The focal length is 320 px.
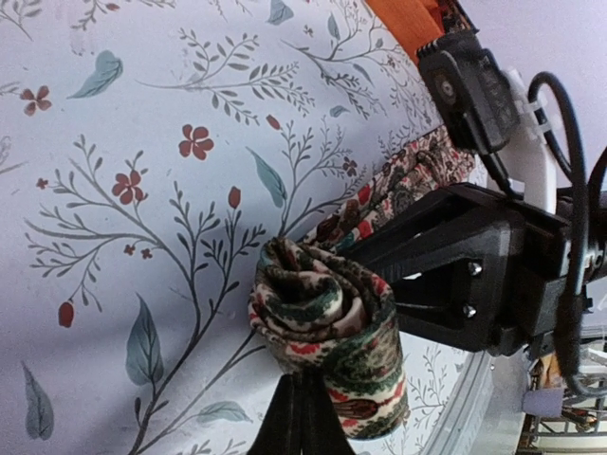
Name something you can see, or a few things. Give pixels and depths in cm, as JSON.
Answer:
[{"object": "roll", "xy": [320, 320], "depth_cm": 8.8}]

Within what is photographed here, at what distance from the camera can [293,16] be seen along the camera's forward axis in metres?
0.192

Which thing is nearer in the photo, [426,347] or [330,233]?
[330,233]

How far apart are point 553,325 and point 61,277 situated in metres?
0.191

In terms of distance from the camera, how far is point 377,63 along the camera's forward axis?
265 mm

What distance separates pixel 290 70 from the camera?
0.586 ft

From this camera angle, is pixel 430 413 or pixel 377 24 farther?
pixel 377 24

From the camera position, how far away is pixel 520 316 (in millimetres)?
119

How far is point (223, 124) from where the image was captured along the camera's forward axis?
14.0 centimetres

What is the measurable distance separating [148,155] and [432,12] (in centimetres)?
40.5

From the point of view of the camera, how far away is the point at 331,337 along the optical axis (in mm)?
87

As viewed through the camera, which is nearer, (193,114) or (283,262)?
(283,262)

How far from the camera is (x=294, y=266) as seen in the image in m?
0.104

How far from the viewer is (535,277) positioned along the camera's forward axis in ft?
0.358

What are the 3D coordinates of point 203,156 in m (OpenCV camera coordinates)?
(-0.041, -0.028, 0.130)

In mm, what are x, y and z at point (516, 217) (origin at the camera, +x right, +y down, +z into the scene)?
(94, -2, 119)

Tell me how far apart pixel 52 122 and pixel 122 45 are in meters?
0.047

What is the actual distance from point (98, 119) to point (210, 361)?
0.102 meters
